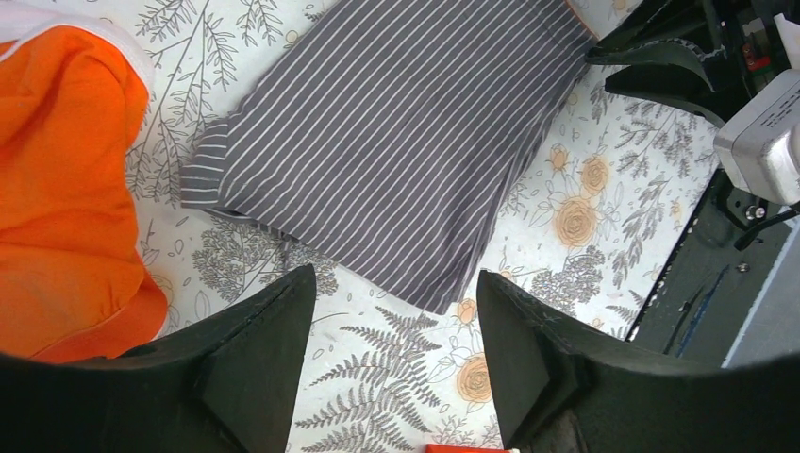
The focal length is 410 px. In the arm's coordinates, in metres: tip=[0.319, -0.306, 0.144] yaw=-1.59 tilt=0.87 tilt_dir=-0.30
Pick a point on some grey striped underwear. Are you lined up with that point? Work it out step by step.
Grey striped underwear: at (371, 153)
Spot straight below the gripper: (339, 249)
Error right in the image ≈ 0.022 m
Error up in the image ≈ 0.064 m
Image right, in the arm's axes = (cos(yaw), sin(yaw)) = (cos(-1.59), sin(-1.59)) = (-0.019, -1.000)
Image up, in the arm's axes = (-sin(yaw), cos(yaw)) = (1.000, -0.019)
Move = error right × image right + error up × image up = 0.022 × (-0.019, -1.000) + 0.064 × (1.000, -0.019) = (0.064, -0.023) m
Target = tip + move = (0.319, -0.306) + (0.064, -0.023) = (0.383, -0.329) m
Length of the move = √(0.064² + (-0.023)²) = 0.068 m
Lined up (within 0.02 m)? 0.068 ≥ 0.02, so no
